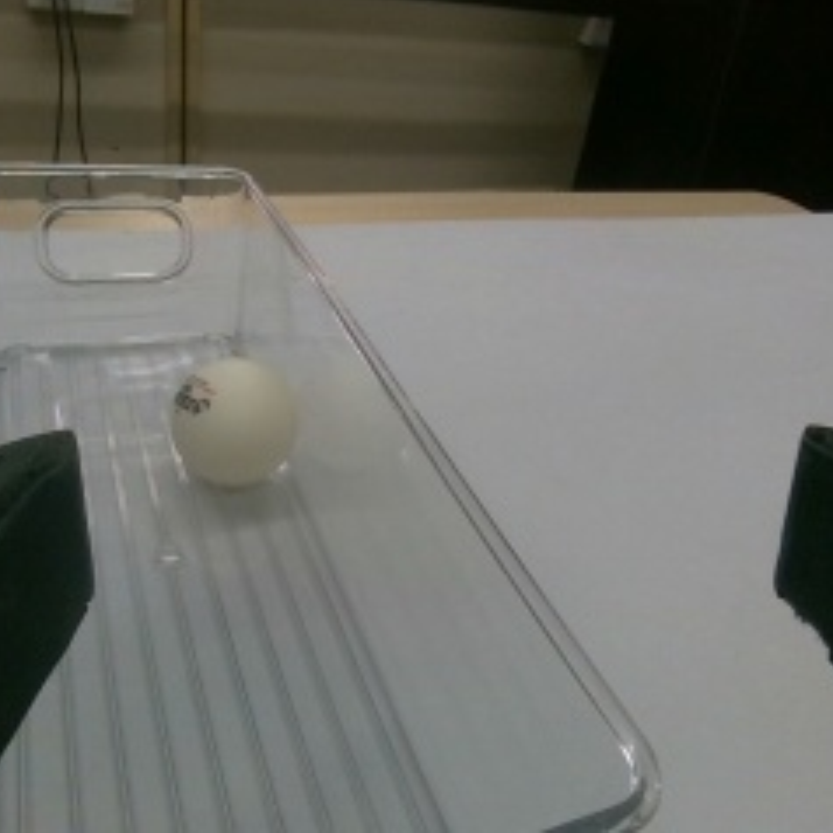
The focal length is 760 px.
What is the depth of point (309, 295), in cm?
22.8
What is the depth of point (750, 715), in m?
0.208
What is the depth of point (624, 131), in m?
1.369
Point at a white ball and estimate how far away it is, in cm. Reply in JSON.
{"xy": [236, 400], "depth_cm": 23.3}
